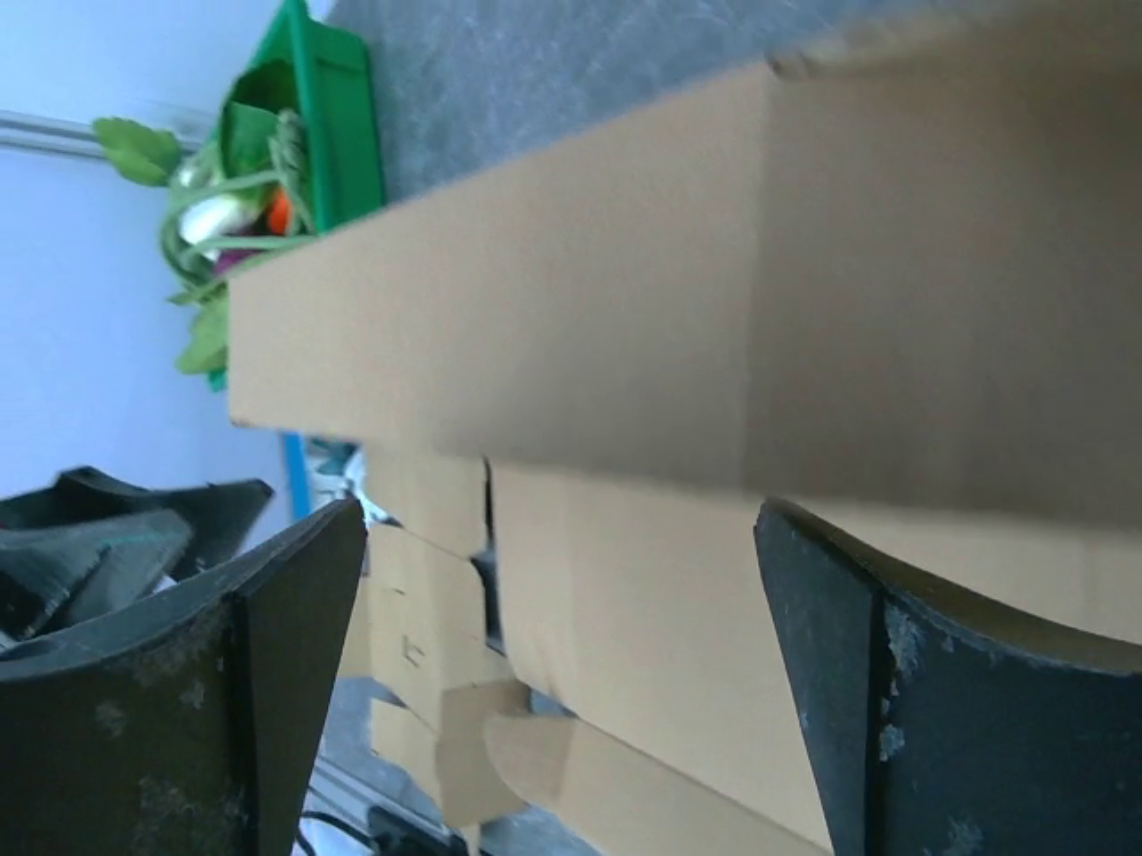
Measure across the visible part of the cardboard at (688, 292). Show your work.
True span ≈ 5.7 cm
Edges: (683, 484), (694, 90)
Apparent span = √((694 − 683)² + (484 − 90)²) = 394 px
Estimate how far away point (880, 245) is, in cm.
8.5
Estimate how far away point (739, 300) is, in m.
0.094
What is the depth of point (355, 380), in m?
0.188
